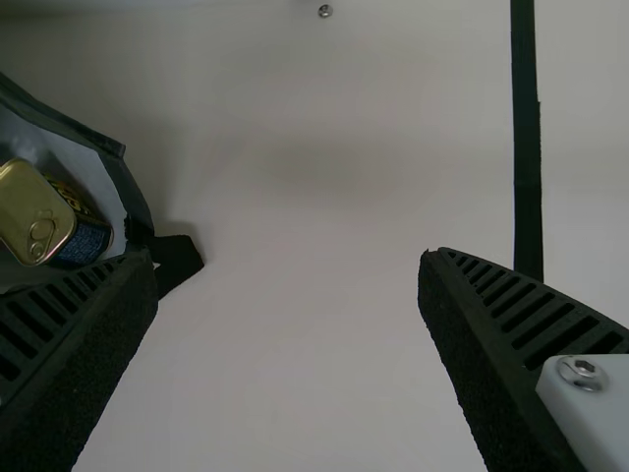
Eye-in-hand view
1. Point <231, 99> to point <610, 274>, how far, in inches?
13.0 inches
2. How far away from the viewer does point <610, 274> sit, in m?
0.260 metres
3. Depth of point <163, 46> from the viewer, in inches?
15.1 inches
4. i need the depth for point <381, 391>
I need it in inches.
10.6 inches
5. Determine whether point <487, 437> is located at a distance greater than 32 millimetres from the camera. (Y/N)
Y
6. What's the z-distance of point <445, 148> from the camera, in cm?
30.3 centimetres
